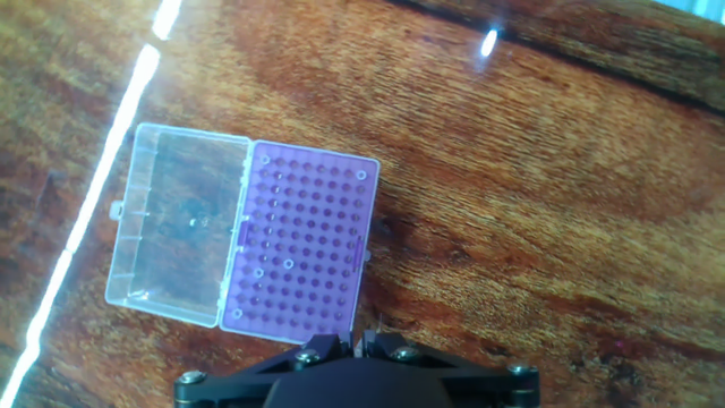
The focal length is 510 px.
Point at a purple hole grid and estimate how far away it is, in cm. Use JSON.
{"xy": [308, 200], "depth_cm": 32.4}
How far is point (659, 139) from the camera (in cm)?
36.2
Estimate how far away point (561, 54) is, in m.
0.37
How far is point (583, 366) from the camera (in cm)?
35.6
